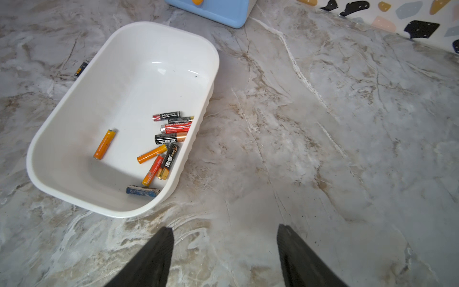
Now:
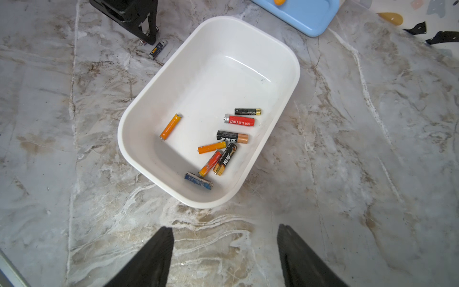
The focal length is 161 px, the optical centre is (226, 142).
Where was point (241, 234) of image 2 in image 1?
[198, 233]
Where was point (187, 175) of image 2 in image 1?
[128, 189]
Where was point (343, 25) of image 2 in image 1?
[266, 13]
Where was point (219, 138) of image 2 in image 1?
[158, 142]
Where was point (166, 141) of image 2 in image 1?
[102, 160]
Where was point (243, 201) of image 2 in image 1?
[195, 198]
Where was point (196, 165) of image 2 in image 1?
[138, 176]
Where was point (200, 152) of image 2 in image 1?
[140, 162]
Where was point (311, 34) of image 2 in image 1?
[235, 25]
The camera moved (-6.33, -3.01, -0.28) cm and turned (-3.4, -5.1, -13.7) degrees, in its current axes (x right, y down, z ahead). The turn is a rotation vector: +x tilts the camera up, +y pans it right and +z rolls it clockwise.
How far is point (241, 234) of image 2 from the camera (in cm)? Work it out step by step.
Match in image 1: (198, 233)
Lens distortion: small, but non-square pixels can throw off triangulation
Estimated depth ≈ 22.6 cm
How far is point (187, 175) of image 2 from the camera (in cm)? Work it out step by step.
Match in image 1: (128, 189)
Lens distortion: small
Corrected for the turn = (128, 189) rotated by (3.4, 5.1, 13.7) degrees = (141, 156)
Disparity in x = 141 - 187 = -46 px
Pixels from centre = 141 - 226 = -85 px
Depth = (focal length × move right - pixels from centre × move ahead) / disparity = (161 × (-6.33) - (-85) × (-0.28)) / (-46) = (-1019.13 - 23.8) / (-46) = -1042.93 / (-46) = 22.7 cm
